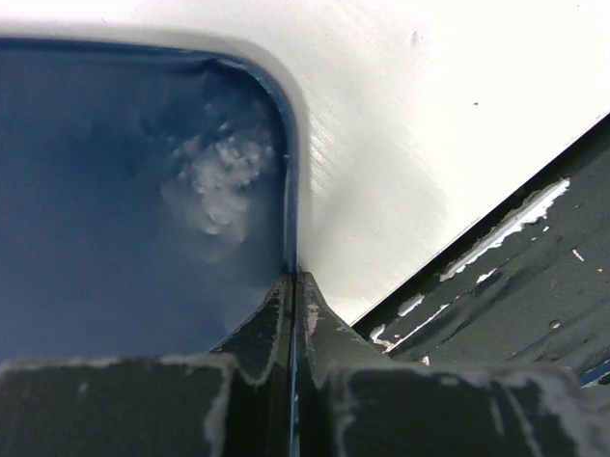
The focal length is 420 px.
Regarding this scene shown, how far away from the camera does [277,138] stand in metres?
0.13

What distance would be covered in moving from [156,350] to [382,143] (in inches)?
5.10

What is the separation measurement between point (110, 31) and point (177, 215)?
2.46 inches

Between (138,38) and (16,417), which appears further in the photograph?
(138,38)

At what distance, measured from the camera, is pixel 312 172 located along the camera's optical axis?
0.13 m

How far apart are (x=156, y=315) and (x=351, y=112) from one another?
0.373ft

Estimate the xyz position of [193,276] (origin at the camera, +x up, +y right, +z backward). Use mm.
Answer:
(-18, -43, -160)

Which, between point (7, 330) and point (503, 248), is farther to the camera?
point (7, 330)

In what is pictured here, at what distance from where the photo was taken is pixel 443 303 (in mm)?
142

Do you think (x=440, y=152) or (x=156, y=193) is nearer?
(x=440, y=152)

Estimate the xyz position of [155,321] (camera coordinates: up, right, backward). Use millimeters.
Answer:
(-39, -62, -173)

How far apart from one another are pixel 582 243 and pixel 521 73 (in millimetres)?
54

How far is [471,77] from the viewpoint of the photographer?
114 mm

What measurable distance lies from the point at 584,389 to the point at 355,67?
0.13 metres

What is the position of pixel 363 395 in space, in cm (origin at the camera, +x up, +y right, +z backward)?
(-1.3, 0.5, -3.2)

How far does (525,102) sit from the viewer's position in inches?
4.47

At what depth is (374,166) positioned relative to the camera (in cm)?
12.9

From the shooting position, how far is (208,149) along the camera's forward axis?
13.8cm

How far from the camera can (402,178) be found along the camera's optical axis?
0.13 m

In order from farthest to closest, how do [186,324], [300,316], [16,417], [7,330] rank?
[7,330], [186,324], [300,316], [16,417]

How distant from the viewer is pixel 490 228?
0.13 metres

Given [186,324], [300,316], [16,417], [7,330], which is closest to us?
[16,417]

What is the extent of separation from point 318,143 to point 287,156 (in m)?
0.01
